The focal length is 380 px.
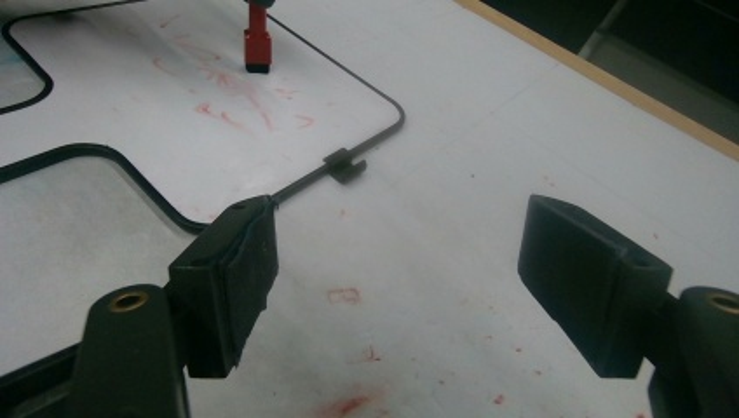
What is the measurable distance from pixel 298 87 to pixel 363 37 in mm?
104

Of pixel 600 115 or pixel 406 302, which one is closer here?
pixel 406 302

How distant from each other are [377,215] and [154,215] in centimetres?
10.5

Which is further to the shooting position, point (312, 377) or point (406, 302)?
point (406, 302)

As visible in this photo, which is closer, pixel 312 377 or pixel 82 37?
pixel 312 377

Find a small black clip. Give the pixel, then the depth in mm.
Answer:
(347,164), 211 mm

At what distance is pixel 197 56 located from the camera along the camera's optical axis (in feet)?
0.80

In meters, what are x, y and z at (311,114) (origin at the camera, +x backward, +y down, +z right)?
(-0.234, -0.058, -0.036)

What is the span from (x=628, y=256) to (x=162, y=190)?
179mm

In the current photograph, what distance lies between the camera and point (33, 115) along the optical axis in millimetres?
185

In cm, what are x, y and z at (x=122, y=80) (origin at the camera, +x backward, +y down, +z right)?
(-21.4, -7.3, -14.0)

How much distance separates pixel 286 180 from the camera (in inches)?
7.72

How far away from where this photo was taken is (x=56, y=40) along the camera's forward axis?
22.3 cm

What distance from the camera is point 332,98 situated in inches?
9.82

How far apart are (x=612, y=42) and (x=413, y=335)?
1.67 m

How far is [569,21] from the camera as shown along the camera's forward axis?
1.46 meters

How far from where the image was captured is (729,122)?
4.218 feet

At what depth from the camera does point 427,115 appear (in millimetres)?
267
